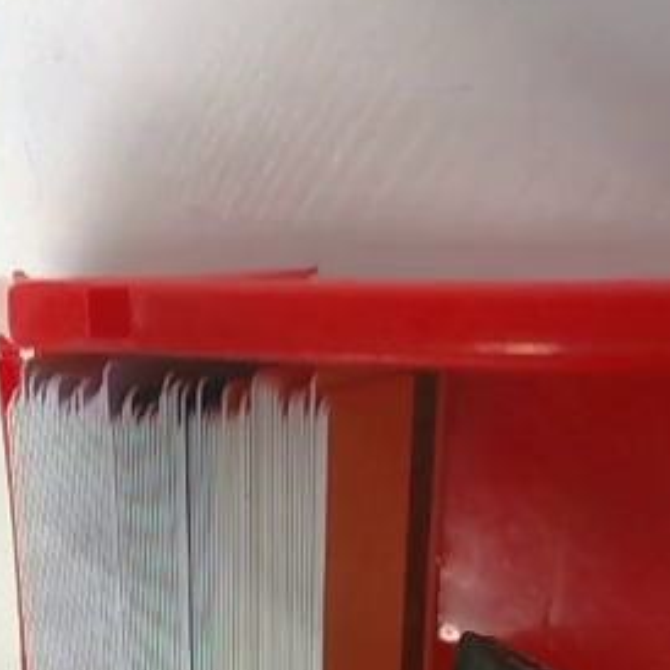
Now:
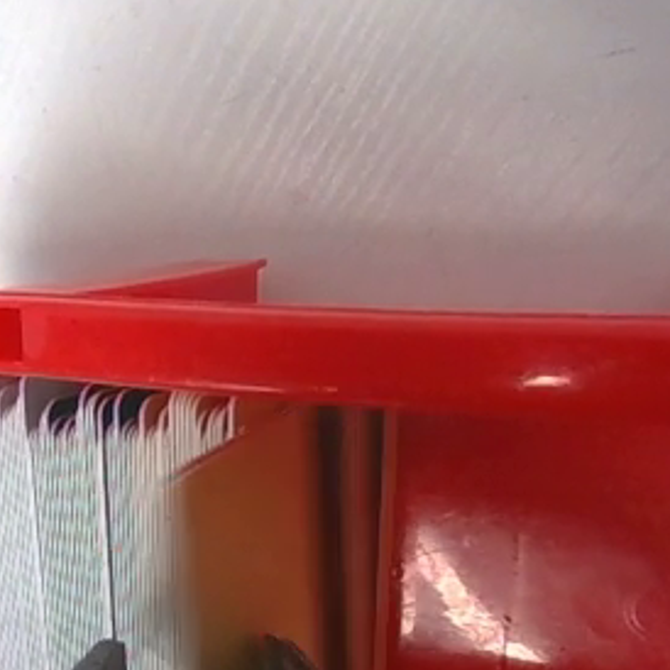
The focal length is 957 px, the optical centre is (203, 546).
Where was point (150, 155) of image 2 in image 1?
[73, 180]
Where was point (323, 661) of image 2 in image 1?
moved
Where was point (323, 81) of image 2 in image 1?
[220, 116]
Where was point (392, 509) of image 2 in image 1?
moved
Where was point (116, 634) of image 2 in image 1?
moved
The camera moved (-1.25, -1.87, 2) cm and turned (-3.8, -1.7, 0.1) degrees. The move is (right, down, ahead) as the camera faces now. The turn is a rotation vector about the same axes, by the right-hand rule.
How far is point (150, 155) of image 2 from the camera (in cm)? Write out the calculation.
Match in image 1: (73, 180)
Lens distortion: small
Without the rotation = (73, 180) rotated by (3.8, 1.7, -0.1) degrees = (98, 107)
Disparity in x = 98 − 150 = -52 px
Pixels from centre = 98 − 203 = -105 px
Depth = (focal length × move right − pixels from centre × move ahead) / disparity = (957 × (-1.25) − (-105) × 2) / (-52) = (-1196.25 − (-210)) / (-52) = -986.25 / (-52) = 19.0 cm
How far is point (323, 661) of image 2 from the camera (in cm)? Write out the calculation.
Match in image 1: it moved, so can't triangulate
Estimated depth ≈ 16.8 cm
